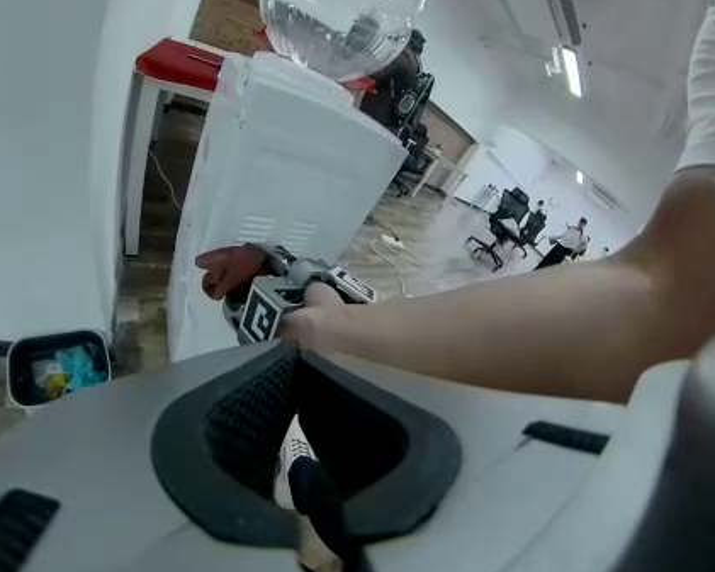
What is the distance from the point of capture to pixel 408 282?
1.904 meters

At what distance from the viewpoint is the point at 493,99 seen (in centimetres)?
373.6

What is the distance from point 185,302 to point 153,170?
1.213 metres

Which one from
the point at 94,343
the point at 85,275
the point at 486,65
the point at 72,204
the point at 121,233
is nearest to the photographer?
the point at 72,204

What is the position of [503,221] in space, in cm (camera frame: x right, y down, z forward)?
(224.2, -88.1, 370.5)

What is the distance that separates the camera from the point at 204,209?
309 mm

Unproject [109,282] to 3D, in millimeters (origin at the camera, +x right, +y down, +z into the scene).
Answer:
(-612, 24, 462)

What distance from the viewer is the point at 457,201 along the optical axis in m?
5.238

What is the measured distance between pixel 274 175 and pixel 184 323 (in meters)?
0.346

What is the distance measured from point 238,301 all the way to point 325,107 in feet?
0.795

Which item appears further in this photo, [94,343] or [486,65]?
[486,65]

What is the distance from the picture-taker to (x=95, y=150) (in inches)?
7.85

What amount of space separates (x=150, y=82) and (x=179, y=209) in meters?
0.759

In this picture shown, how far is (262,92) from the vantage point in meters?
0.191

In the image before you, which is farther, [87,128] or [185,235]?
[185,235]

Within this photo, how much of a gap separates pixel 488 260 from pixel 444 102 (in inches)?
96.04

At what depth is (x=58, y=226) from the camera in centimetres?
21.2

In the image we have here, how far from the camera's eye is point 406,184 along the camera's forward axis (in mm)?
3569

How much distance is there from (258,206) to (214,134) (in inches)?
5.53

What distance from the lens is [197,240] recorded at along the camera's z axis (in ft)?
1.105

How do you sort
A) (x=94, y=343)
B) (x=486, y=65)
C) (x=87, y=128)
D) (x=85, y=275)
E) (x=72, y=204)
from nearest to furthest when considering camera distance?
(x=87, y=128)
(x=72, y=204)
(x=85, y=275)
(x=94, y=343)
(x=486, y=65)

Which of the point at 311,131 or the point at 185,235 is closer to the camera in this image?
the point at 311,131

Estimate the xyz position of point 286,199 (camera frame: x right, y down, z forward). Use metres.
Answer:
(-0.094, -0.116, 0.321)
